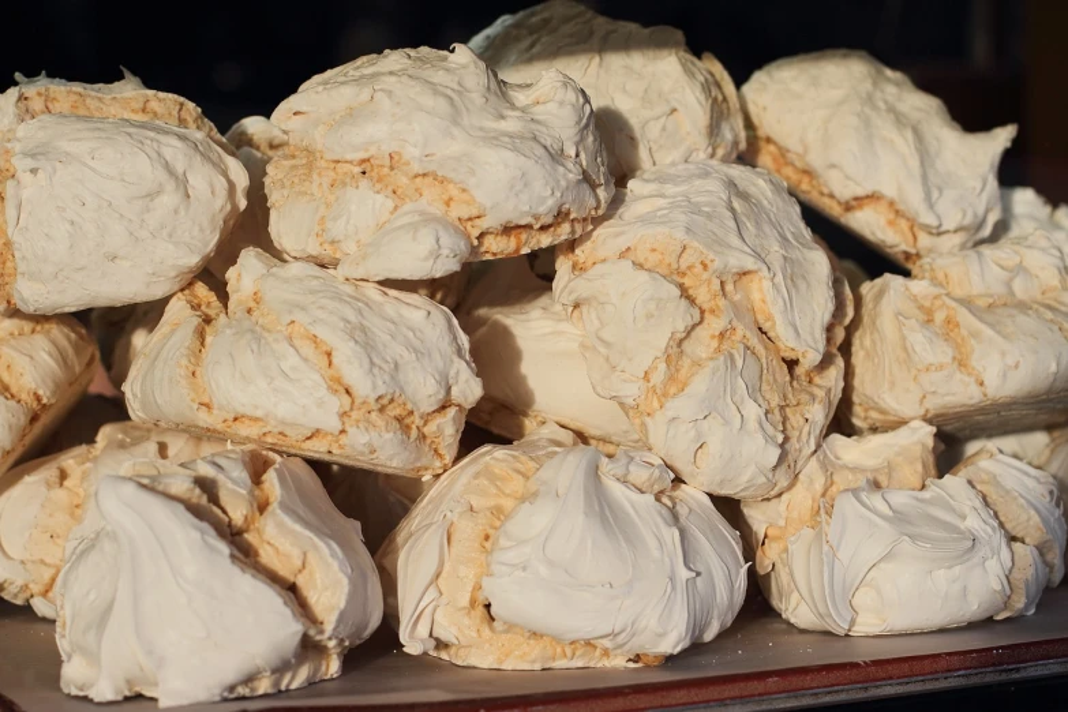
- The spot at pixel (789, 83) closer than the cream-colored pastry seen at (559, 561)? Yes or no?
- no
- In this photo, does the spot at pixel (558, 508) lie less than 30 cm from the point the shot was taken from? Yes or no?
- no
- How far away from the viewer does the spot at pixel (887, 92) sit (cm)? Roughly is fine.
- approximately 65 cm
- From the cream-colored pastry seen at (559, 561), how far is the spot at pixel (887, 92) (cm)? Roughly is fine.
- approximately 25 cm
